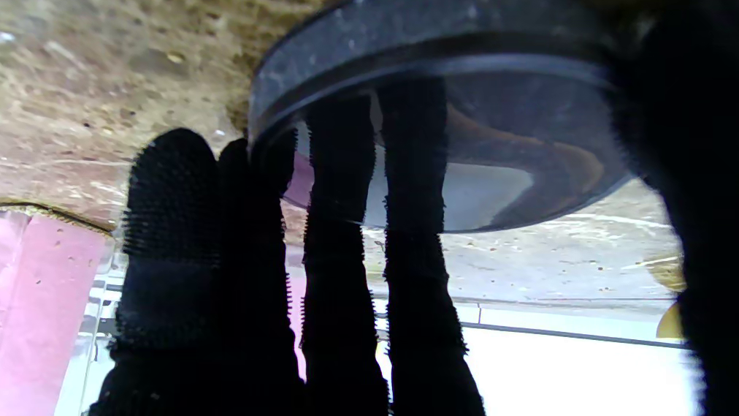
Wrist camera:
the surface at (591, 334) z distance from camera - 0.745 m
measured depth of the surface at (552, 55) - 0.068 m
the surface at (537, 373) depth - 0.690 m
camera range to the surface at (606, 109) - 0.077 m
shallower of the surface at (1, 177) and the surface at (172, 337) - the surface at (172, 337)
the surface at (480, 279) observed depth - 0.335 m
range the surface at (552, 55) to the surface at (591, 334) - 0.817 m
